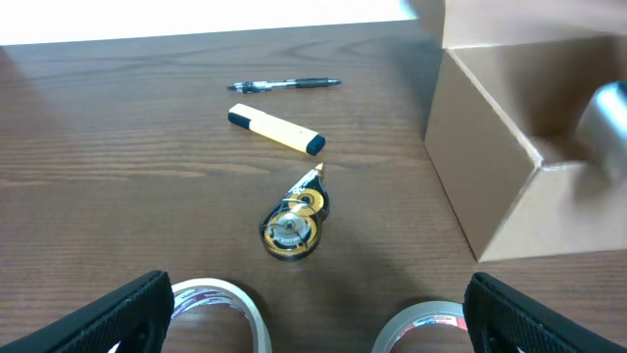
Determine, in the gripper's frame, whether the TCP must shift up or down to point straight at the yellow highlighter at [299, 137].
down
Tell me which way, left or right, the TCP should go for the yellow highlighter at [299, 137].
left
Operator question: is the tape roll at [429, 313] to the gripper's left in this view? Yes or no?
No.
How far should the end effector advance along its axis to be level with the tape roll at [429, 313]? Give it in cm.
7.2
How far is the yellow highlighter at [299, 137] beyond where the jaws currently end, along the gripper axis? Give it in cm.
23.1
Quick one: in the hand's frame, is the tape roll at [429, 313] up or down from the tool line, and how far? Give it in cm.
9.4 down
